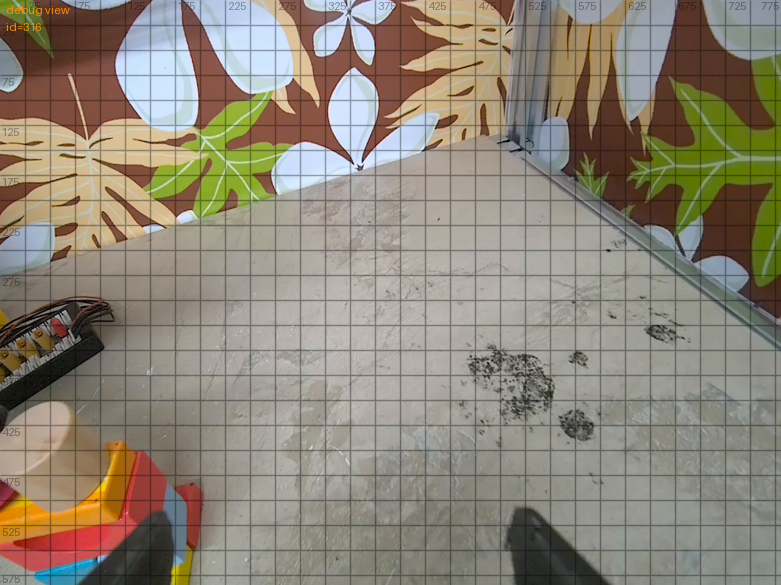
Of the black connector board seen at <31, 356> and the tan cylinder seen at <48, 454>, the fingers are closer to the tan cylinder.
